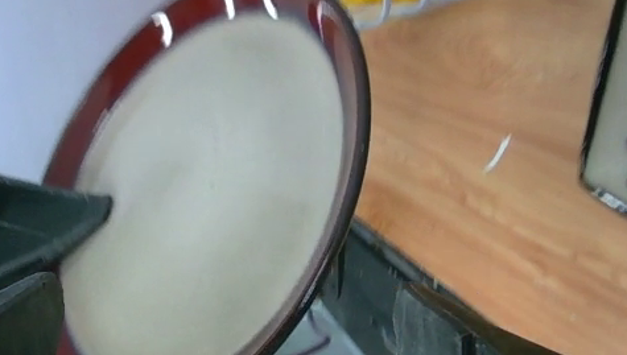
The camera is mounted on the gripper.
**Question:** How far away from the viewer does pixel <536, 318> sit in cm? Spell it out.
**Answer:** thirty-four centimetres

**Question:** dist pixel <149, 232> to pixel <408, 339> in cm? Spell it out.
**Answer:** fifteen centimetres

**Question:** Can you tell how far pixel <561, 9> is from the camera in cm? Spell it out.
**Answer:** thirty centimetres

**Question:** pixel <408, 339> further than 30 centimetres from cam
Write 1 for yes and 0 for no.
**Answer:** 0

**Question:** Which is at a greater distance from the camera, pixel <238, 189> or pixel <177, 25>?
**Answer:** pixel <177, 25>

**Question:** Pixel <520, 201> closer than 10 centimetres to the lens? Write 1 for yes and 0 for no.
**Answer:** 0

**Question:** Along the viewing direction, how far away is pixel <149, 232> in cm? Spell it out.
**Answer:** twenty-four centimetres

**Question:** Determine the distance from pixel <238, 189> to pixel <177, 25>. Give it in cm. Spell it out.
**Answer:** ten centimetres

